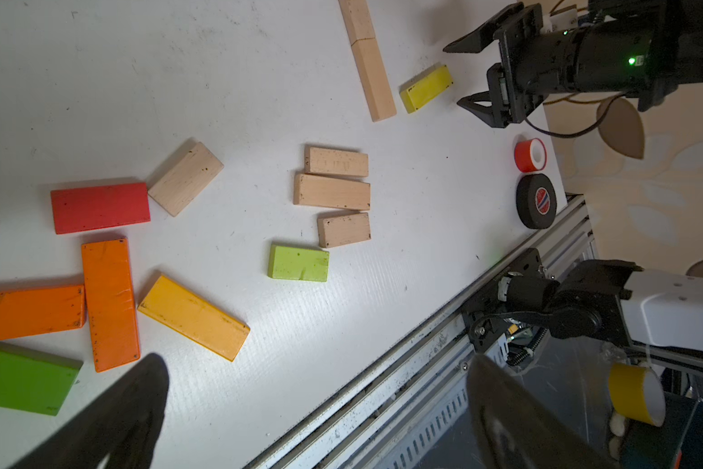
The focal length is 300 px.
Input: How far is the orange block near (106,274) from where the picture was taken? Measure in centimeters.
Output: 22.4 cm.
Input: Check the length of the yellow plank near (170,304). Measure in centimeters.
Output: 8.7 cm.
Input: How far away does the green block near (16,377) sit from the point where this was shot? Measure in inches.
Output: 7.8 in.
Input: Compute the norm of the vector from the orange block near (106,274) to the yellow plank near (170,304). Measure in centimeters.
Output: 5.0 cm.
